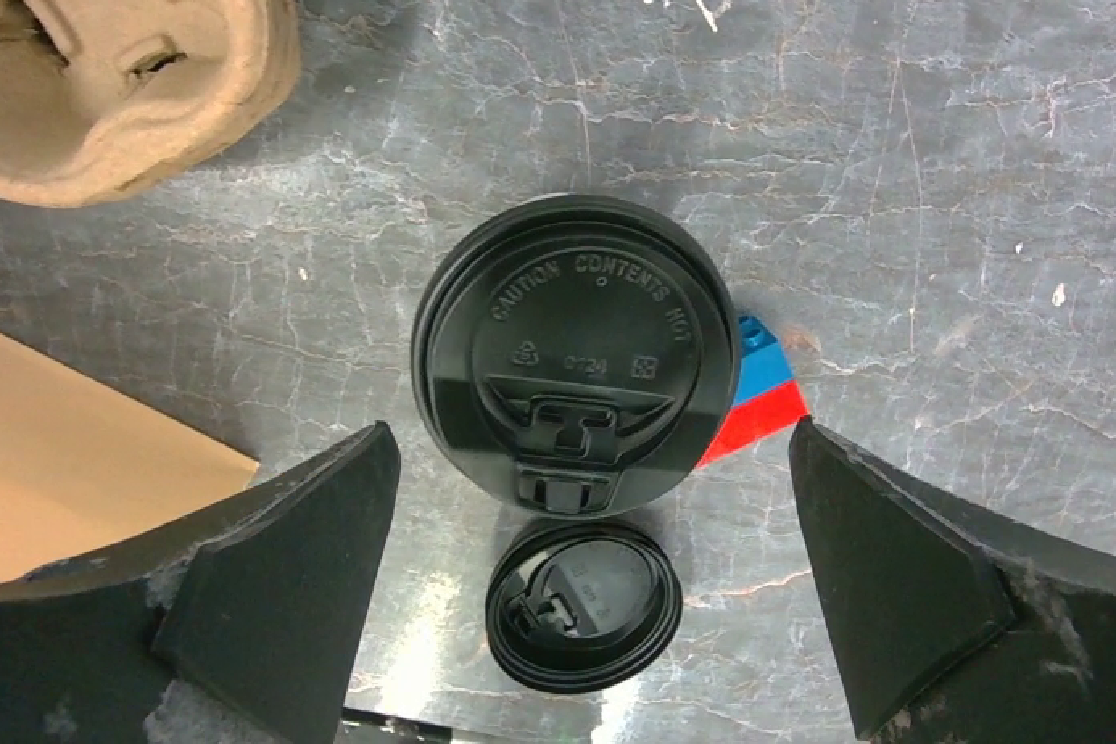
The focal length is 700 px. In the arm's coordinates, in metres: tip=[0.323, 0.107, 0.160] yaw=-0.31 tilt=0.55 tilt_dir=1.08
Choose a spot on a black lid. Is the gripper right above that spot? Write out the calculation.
Black lid: pixel (577, 342)
Going straight down, the gripper lands at: (579, 379)
Gap right in the image ≈ -0.001 m
Gap up in the image ≈ 0.010 m
Image right, in the arm's axes = (cos(yaw), sin(yaw)) = (cos(-0.31), sin(-0.31)) = (0.952, -0.305)
Image up, in the arm's axes = (-sin(yaw), cos(yaw)) = (0.305, 0.952)
Move = gap right × image right + gap up × image up = -0.001 × (0.952, -0.305) + 0.010 × (0.305, 0.952) = (0.002, 0.010) m
Target = tip + move = (0.323, 0.107) + (0.002, 0.010) = (0.325, 0.117) m
Distance to move = √(0.002² + 0.010²) = 0.010 m
Lined up (within 0.02 m)? 0.010 < 0.02, so yes
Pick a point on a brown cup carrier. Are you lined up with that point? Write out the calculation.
Brown cup carrier: pixel (103, 74)
Going straight down, the gripper lands at: (579, 379)
Gap right in the image ≈ -0.143 m
Gap up in the image ≈ 0.076 m
Image right, in the arm's axes = (cos(yaw), sin(yaw)) = (cos(-0.31), sin(-0.31)) = (0.952, -0.305)
Image up, in the arm's axes = (-sin(yaw), cos(yaw)) = (0.305, 0.952)
Move = gap right × image right + gap up × image up = -0.143 × (0.952, -0.305) + 0.076 × (0.305, 0.952) = (-0.113, 0.116) m
Target = tip + move = (0.323, 0.107) + (-0.113, 0.116) = (0.210, 0.223) m
Distance to move = √((-0.113)² + 0.116²) = 0.162 m
Lined up (within 0.02 m)? 0.162 ≥ 0.02, so no
